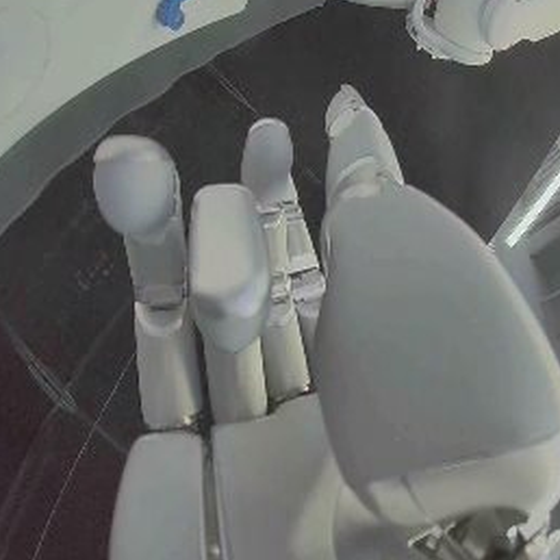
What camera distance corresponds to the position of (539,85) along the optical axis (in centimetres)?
63.6

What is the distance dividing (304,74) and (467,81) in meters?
0.529

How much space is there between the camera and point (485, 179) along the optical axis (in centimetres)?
86.0

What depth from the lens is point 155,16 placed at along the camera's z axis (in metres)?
0.214

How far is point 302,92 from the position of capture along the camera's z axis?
81.9 centimetres

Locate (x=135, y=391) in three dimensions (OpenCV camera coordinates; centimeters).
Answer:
(-35.0, 21.8, 67.7)

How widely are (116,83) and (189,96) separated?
56.0 cm

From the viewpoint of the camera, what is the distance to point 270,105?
850 millimetres

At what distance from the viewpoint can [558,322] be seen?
1.559 metres

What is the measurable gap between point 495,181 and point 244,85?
0.944 meters

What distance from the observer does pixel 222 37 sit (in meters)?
0.363

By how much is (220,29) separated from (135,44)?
16.2 cm

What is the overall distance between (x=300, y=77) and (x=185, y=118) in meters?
0.352

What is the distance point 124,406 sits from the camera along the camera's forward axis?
67.7cm

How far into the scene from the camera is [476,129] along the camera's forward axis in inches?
30.37

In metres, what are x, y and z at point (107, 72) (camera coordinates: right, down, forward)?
(-0.159, -0.131, 0.213)

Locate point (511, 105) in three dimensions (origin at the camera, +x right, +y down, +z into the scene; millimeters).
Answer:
(770, -465, 702)

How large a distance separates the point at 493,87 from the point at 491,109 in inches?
2.48
